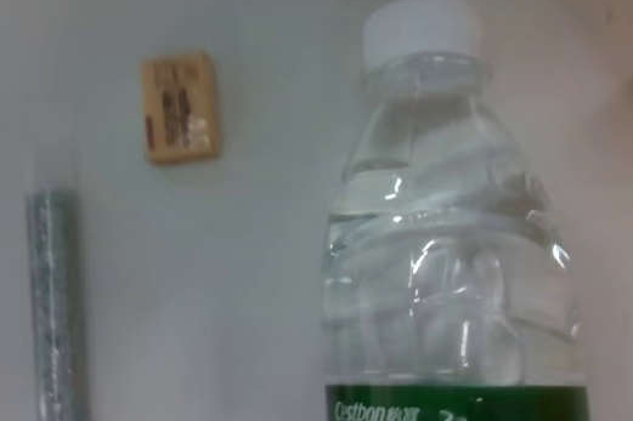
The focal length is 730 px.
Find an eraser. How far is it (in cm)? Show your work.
Position in the image: (181, 107)
Edge pixels: (176, 55), (185, 163)
Size in the image = sqrt((185 - 176)**2 + (163 - 55)**2) = 108 px
Physical size ~ 3.3 cm
Depth = focal length * physical size / size in the image = 730 * 3.3 / 108 = 22.3 cm
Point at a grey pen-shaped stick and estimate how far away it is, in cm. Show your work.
Position in the image: (60, 311)
Edge pixels: (30, 292), (81, 290)
Size in the image = sqrt((81 - 30)**2 + (292 - 290)**2) = 51 px
Physical size ~ 1.5 cm
Depth = focal length * physical size / size in the image = 730 * 1.5 / 51 = 21.5 cm
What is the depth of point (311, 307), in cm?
21.4
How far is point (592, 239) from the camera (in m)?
0.206
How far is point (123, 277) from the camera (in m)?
0.225
